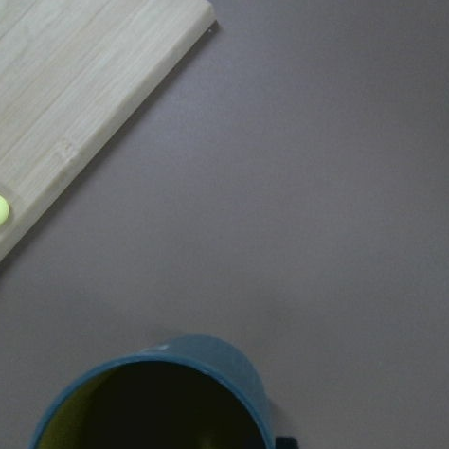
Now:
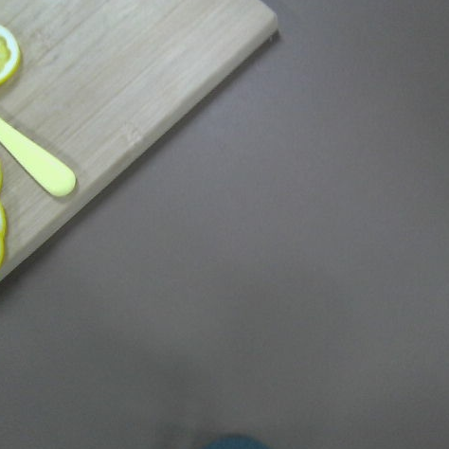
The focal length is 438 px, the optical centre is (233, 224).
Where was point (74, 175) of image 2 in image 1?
[7, 203]
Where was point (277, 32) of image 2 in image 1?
[215, 22]
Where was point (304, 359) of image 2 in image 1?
[281, 375]
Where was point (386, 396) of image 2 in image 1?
[376, 405]
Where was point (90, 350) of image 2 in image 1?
[46, 394]
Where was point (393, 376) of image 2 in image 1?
[381, 382]
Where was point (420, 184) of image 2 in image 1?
[385, 167]
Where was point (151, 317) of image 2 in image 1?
[109, 349]
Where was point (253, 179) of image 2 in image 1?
[205, 184]
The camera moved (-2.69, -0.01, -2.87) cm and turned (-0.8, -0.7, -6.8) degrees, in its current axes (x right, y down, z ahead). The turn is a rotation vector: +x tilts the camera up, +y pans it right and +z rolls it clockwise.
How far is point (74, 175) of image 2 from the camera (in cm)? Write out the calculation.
In image 1: (7, 203)
Lens distortion: small
Without the rotation = (7, 203) rotated by (0.8, 0.7, 6.8) degrees = (18, 171)
Parallax in x = 18 - 74 = -56 px
Pixels from centre = 18 - 233 = -215 px
Depth = (focal length * move right - pixels from centre * move ahead) / parallax = (438 * (-2.69) - (-215) * (-2.87)) / (-56) = (-1178.22 - 617.05) / (-56) = -1795.27 / (-56) = 32.1 cm
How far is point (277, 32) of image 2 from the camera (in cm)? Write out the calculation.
In image 1: (215, 22)
Lens distortion: small
Without the rotation = (215, 22) rotated by (0.8, 0.7, 6.8) degrees = (245, 14)
Parallax in x = 245 - 277 = -32 px
Pixels from centre = 245 - 233 = 12 px
Depth = (focal length * move right - pixels from centre * move ahead) / parallax = (438 * (-2.69) - 12 * (-2.87)) / (-32) = (-1178.22 - (-34.44)) / (-32) = -1143.78 / (-32) = 35.7 cm
